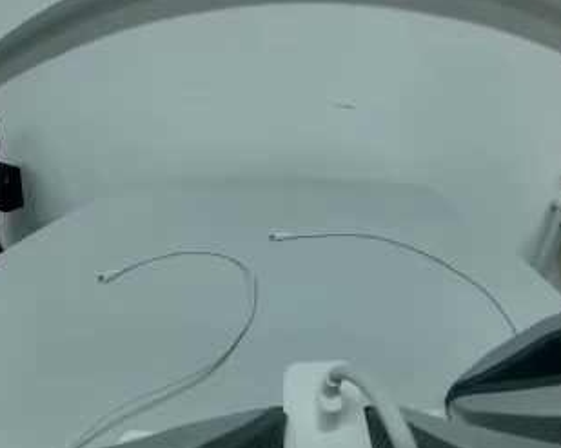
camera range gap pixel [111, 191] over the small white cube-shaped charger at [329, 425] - 111 cm.
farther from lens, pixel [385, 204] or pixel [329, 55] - Pixel [329, 55].
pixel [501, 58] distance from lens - 69 cm.
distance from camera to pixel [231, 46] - 90 cm.
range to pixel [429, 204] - 64 cm.
